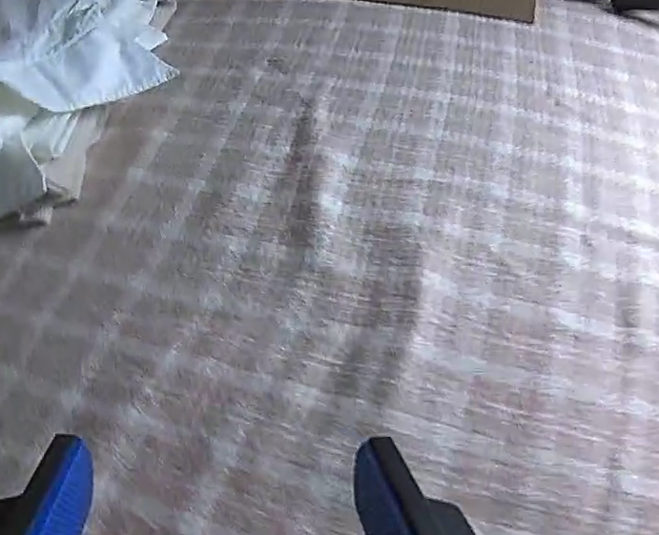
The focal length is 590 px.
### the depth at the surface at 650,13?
The depth is 46.2 centimeters.

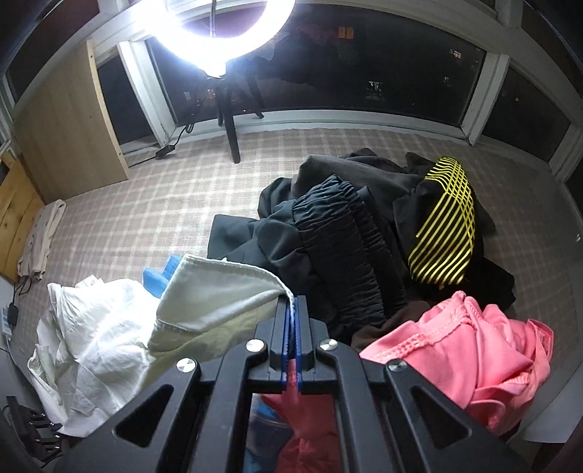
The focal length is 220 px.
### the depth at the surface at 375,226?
The depth is 18.8 centimeters.

